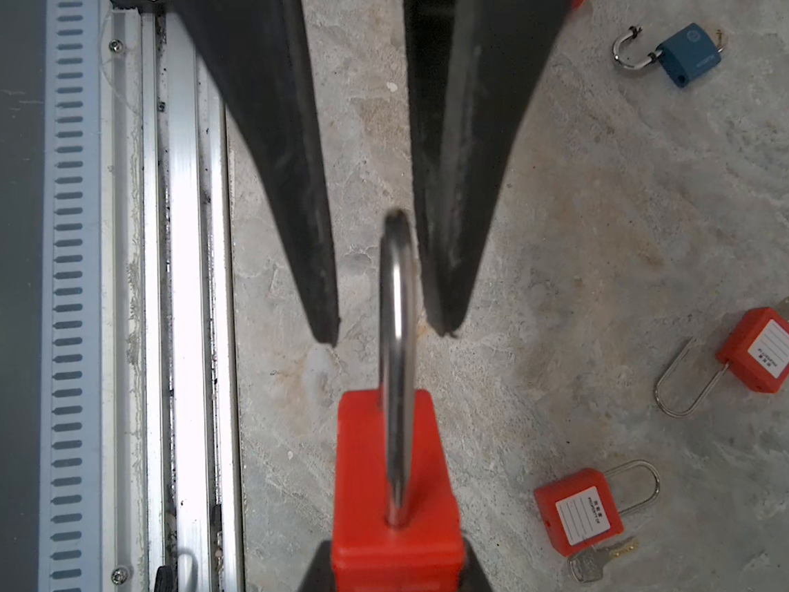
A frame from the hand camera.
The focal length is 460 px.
If the photo were rotated 90 degrees clockwise, which would be further left: the blue padlock at (690, 54) or the key at (597, 562)?
The key
Would the test x < width / 2 evaluate to true for the key at (597, 562)?
No
Coming at the key at (597, 562) from the side opposite the gripper: is that from the right or left in the image?
Right
